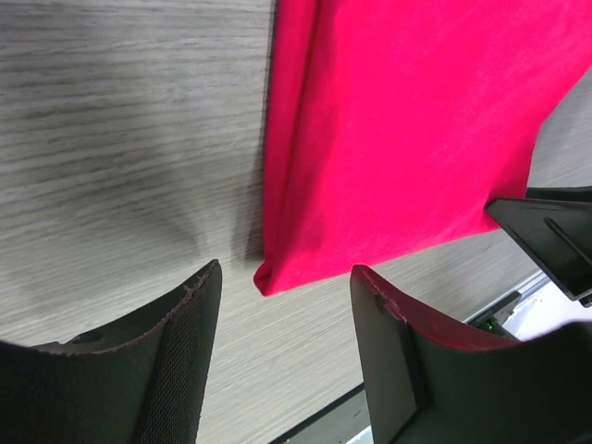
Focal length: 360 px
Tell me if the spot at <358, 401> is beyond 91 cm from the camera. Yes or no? No
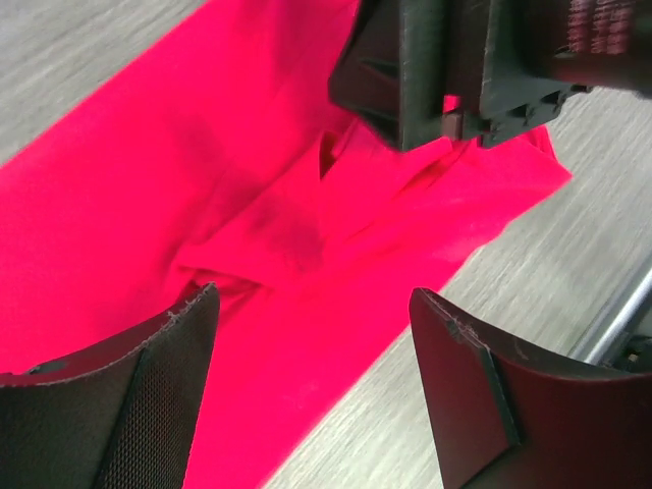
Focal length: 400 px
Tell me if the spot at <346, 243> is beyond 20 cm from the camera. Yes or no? Yes
